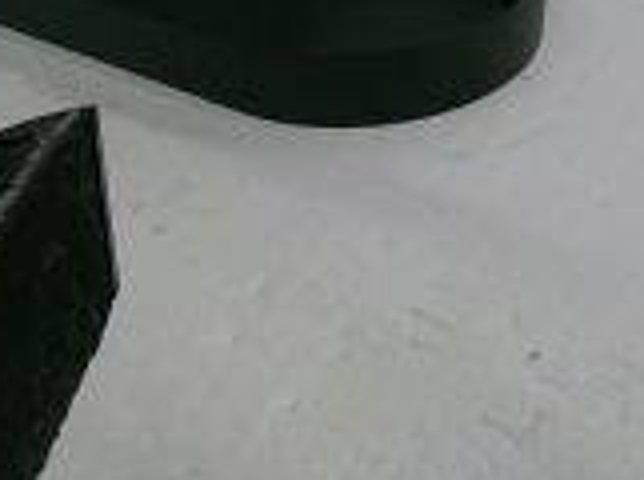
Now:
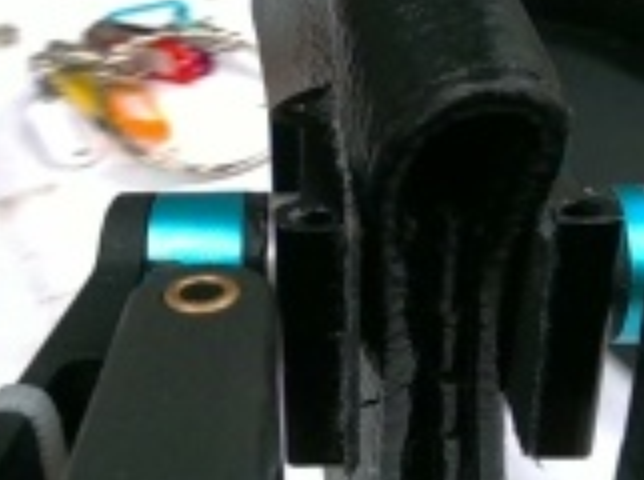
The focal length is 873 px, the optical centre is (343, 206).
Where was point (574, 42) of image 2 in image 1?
out of view
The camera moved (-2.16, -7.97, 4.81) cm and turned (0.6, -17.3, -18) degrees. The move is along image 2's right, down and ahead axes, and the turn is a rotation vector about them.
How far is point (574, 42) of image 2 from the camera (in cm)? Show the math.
Same point in image 1: out of view, so can't triangulate
Estimated depth ≈ 43.3 cm
